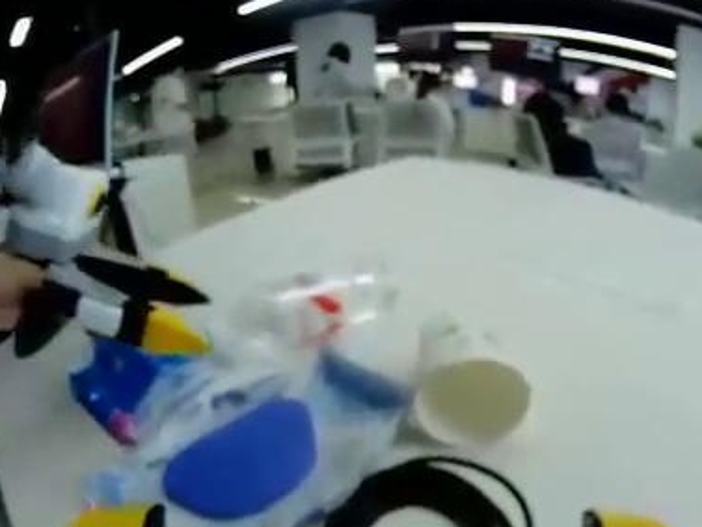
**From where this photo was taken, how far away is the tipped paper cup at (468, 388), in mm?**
213 mm.

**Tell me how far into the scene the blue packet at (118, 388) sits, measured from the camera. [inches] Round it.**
11 in.

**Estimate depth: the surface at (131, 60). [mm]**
4252 mm.

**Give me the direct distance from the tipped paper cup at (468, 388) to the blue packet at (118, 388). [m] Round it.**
0.28 m.

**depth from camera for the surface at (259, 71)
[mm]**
4983 mm.

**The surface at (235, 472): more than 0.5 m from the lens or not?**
No.

